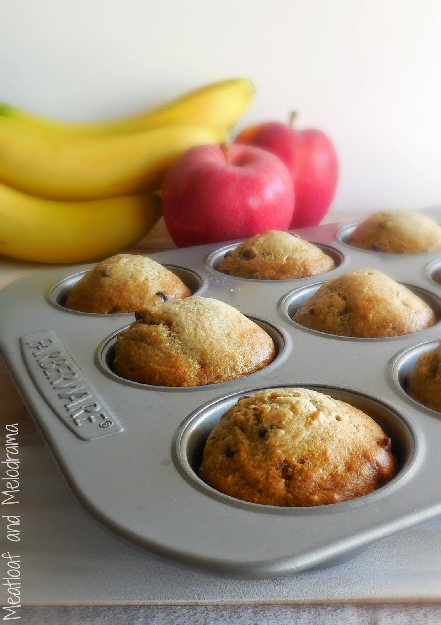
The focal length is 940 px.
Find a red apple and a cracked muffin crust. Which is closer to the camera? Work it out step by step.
Red apple: pixel (226, 193), depth ≈ 49.5 cm
Cracked muffin crust: pixel (296, 450), depth ≈ 30.0 cm
Depths: 30.0 < 49.5
Closer to the camera: cracked muffin crust
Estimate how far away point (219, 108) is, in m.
0.582
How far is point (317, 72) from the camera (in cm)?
59.9
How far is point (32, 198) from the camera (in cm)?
55.1
